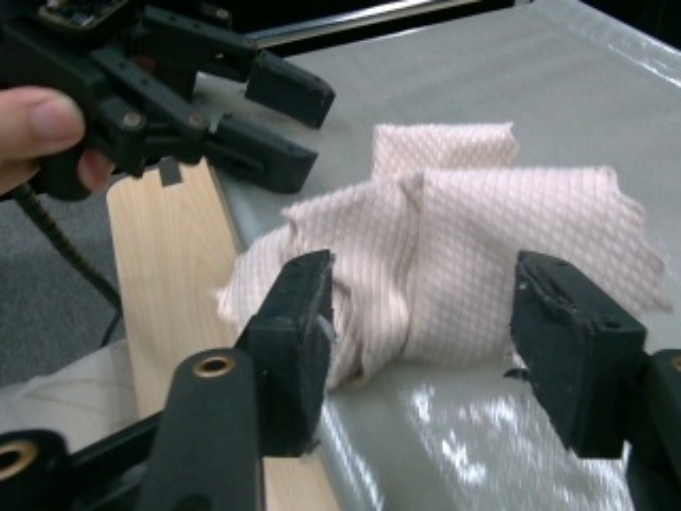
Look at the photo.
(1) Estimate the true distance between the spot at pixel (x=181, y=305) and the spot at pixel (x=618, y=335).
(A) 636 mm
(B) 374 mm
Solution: B
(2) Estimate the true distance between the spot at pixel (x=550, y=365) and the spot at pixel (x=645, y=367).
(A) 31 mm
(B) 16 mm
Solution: B
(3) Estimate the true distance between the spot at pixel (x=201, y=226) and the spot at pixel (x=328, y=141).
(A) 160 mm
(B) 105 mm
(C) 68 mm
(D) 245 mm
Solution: D
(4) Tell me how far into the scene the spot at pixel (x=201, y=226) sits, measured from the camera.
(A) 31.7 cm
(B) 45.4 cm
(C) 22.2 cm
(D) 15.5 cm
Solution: B
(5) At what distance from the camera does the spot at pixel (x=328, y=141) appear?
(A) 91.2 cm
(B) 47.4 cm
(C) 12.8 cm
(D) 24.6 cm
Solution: D
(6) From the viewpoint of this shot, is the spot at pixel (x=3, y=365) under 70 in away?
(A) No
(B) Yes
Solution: B
